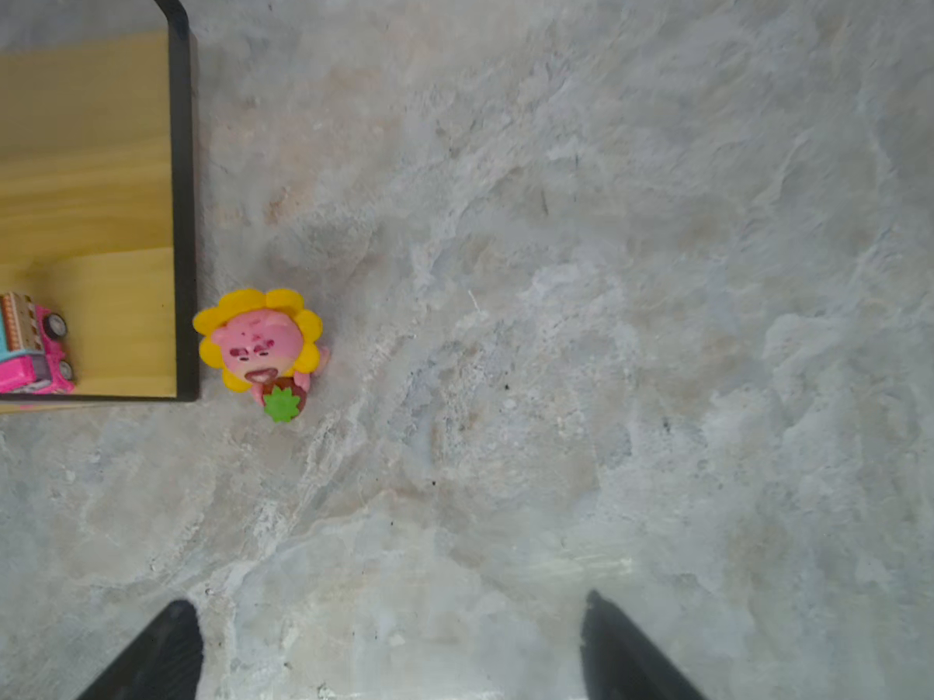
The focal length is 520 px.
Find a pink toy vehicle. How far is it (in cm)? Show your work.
Location: (19, 330)
Edges: (13, 293), (28, 392)
Size in the image = sqrt((28 - 13)^2 + (392 - 293)^2) = 100 px
Physical size ≈ 4.6 cm
Distance from the camera = focal length * physical size / size in the image = 520 * 4.6 / 100 = 23.9 cm
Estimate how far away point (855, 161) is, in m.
0.26
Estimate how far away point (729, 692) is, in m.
0.24
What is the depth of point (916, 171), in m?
0.26
